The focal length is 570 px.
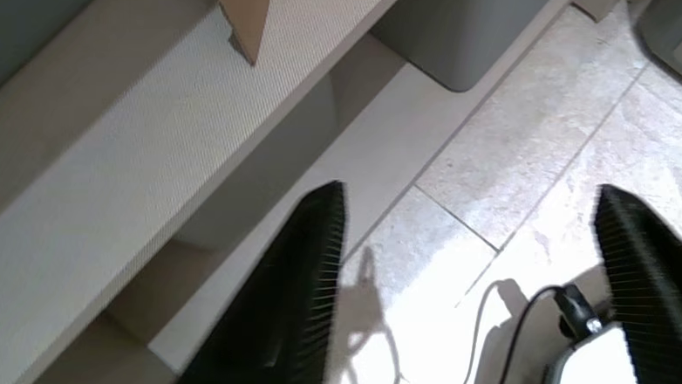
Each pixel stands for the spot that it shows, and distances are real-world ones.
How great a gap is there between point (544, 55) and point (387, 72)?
0.24 metres

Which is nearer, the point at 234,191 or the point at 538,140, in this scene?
the point at 234,191

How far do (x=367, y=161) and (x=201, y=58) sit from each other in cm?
41.2

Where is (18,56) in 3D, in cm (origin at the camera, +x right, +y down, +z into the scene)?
(-16.3, -6.9, 32.0)

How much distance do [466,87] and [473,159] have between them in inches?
3.75

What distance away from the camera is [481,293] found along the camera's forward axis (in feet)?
2.31

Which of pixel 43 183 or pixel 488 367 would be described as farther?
pixel 488 367

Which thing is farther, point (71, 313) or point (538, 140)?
point (538, 140)

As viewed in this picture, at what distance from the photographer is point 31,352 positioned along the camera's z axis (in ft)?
0.94

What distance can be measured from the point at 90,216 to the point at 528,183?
0.58 meters

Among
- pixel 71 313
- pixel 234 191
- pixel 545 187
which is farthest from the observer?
pixel 545 187

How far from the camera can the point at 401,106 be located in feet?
2.44

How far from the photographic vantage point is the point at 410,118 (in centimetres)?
74.0

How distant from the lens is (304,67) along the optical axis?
1.085ft

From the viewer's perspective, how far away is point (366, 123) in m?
0.74

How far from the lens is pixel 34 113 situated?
1.053ft

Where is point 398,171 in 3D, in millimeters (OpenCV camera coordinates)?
(73, -26, 722)

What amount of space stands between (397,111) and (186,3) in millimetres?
433

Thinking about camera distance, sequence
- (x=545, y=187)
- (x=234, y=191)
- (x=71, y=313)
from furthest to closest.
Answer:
(x=545, y=187) → (x=234, y=191) → (x=71, y=313)

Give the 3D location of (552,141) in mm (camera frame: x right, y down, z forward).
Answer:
(292, -71, 760)

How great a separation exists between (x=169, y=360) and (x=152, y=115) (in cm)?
41.9

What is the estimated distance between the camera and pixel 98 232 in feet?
0.99

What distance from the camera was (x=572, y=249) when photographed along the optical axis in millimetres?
717
